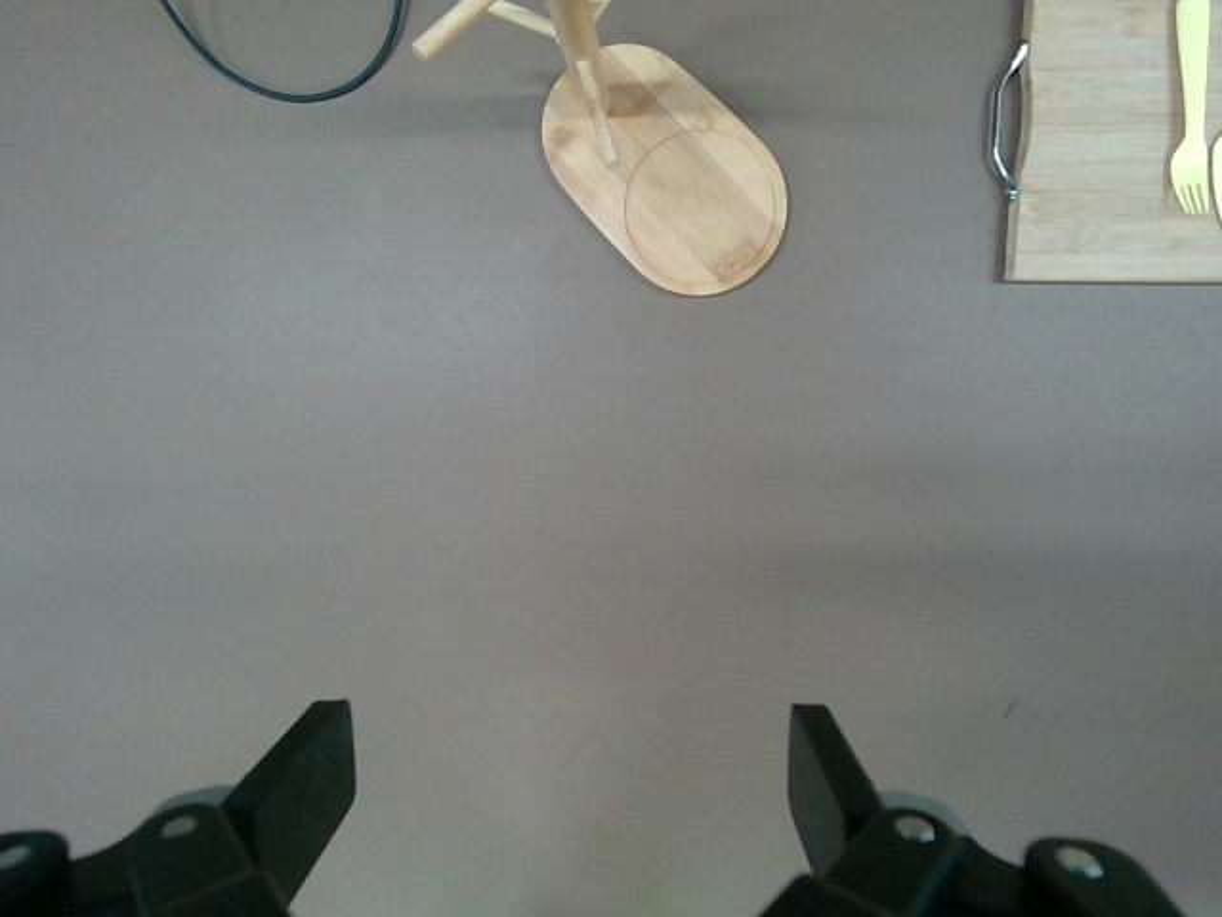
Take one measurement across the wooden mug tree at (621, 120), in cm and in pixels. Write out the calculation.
Real size: about 12.6 cm
Edges: (562, 182), (676, 64)
Size in pixels = sqrt((676 - 562)^2 + (182 - 64)^2) = 164 px
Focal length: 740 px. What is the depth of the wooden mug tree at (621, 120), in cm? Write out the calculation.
Depth = focal length * real size / size in pixels = 740 * 12.6 / 164 = 56.9 cm
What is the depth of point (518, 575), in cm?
64.1
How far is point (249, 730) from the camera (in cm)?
67.4
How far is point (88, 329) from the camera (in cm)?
63.5
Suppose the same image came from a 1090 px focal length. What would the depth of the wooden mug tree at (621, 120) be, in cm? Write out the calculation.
Depth = focal length * real size / size in pixels = 1090 * 12.6 / 164 = 83.7 cm
